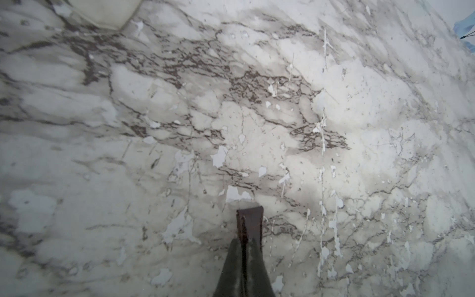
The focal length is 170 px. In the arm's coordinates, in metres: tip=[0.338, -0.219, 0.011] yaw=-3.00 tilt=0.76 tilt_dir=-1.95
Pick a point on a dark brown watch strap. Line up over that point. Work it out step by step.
Dark brown watch strap: pixel (250, 220)
Spot straight below the gripper: (239, 245)
Gap right in the picture ≈ 0.006 m
Gap up in the picture ≈ 0.012 m
Picture right, in the arm's axes = (cos(yaw), sin(yaw)) = (cos(-3.00), sin(-3.00)) = (-0.990, -0.141)
Picture up, in the arm's axes = (-sin(yaw), cos(yaw)) = (0.141, -0.990)
Move = gap right · picture right + gap up · picture up = 0.006 · (-0.990, -0.141) + 0.012 · (0.141, -0.990) = (-0.004, -0.013) m
Goal = tip + move = (0.338, -0.219) + (-0.004, -0.013) = (0.334, -0.232) m
Length of the move = √((-0.004)² + (-0.013)²) = 0.014 m
Lined up before the move (within 0.02 m)? 0.014 < 0.02, so yes
